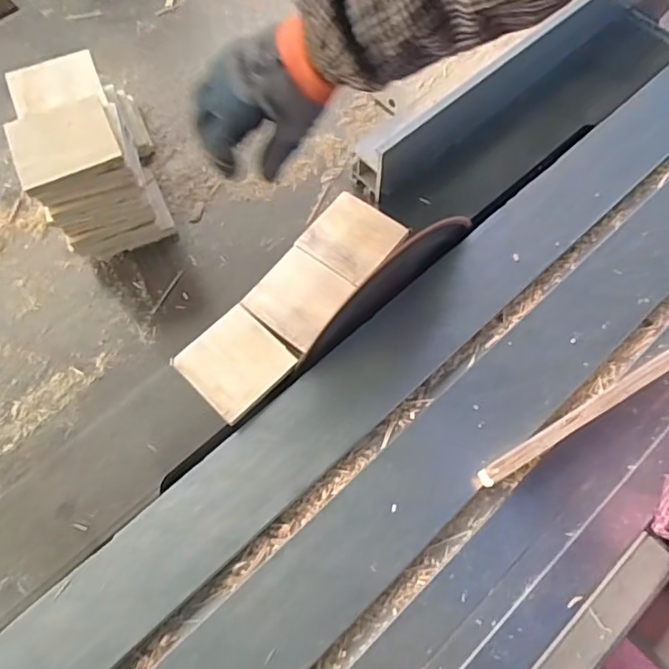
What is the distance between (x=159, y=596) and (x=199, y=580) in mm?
34

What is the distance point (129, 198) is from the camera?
541mm

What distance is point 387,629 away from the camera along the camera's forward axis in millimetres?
452

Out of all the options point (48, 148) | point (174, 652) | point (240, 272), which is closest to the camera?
point (174, 652)

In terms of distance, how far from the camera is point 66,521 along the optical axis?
498mm

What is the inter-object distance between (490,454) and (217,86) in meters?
0.395

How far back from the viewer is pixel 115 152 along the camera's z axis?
503 millimetres

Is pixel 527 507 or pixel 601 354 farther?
pixel 601 354

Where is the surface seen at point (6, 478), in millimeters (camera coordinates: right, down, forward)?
(-302, 133, 514)

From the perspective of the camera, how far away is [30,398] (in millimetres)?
543

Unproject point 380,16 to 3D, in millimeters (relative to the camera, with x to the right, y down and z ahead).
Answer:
(31, -214, 370)

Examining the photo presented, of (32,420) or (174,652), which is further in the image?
(32,420)

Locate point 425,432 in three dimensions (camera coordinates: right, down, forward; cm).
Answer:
(8.6, 9.3, 51.5)

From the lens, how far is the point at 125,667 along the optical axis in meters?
0.458

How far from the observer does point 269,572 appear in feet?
1.541

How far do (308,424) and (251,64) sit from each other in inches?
12.41

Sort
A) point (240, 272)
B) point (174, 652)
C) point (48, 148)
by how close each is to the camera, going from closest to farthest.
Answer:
point (174, 652)
point (48, 148)
point (240, 272)

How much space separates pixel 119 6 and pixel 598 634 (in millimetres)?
921

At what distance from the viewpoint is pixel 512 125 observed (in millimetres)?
672

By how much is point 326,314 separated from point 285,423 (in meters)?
0.115

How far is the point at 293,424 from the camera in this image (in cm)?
53.0

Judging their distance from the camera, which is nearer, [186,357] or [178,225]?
[186,357]

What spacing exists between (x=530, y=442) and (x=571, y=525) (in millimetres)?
81
